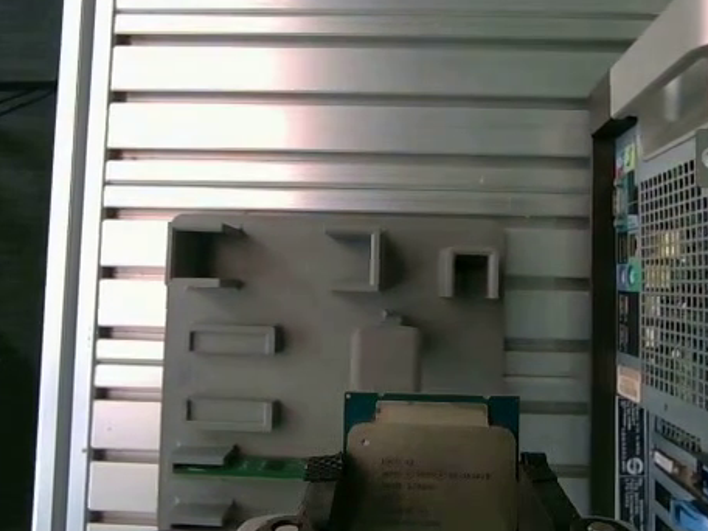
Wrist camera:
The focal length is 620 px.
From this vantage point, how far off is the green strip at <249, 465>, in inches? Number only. 15.3
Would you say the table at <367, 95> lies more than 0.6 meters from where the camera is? No.
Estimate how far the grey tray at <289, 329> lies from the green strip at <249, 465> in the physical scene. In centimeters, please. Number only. 8.6
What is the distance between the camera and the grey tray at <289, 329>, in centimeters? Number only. 40.1
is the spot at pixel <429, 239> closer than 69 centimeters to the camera Yes.
